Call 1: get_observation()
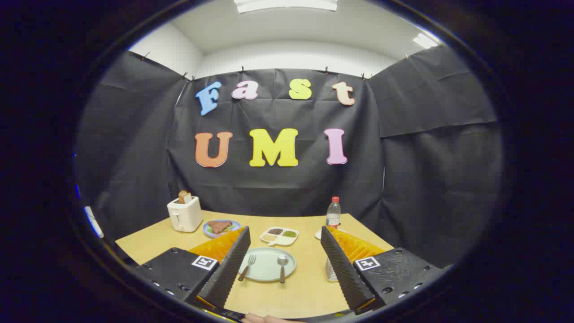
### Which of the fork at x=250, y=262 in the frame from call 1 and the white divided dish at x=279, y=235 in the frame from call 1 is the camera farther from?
The white divided dish is deeper.

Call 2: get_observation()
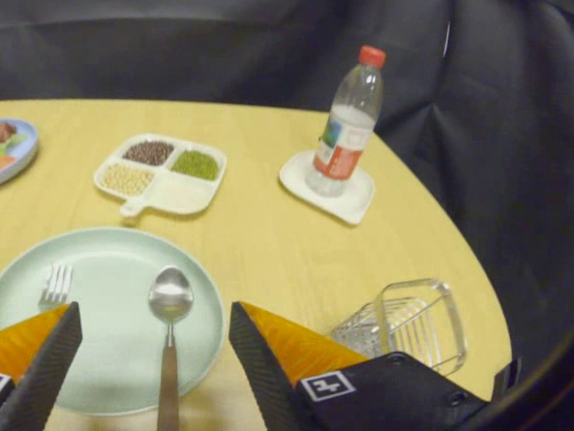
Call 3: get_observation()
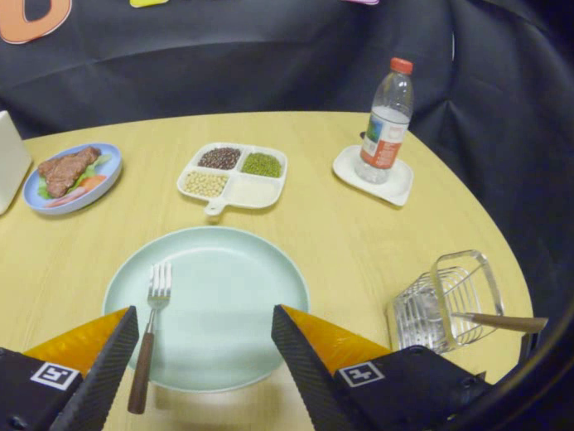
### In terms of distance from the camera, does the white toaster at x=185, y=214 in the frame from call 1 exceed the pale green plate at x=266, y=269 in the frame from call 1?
Yes.

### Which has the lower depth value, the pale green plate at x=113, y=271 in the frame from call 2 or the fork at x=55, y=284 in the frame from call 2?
Looks like the fork.

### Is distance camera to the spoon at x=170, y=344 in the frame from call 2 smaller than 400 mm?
Yes.

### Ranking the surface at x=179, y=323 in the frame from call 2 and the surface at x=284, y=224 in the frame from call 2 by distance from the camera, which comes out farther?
The surface at x=284, y=224 in the frame from call 2, I'd say.

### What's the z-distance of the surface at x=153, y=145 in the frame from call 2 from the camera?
Close to 432 mm.

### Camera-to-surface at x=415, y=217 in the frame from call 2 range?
Its depth is about 460 mm.

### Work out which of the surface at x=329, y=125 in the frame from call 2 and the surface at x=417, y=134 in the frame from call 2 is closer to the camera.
It looks like the surface at x=329, y=125 in the frame from call 2 is nearer.

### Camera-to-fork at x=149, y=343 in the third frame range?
Maybe 187 mm.

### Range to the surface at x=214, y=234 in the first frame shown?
Maybe 525 mm.

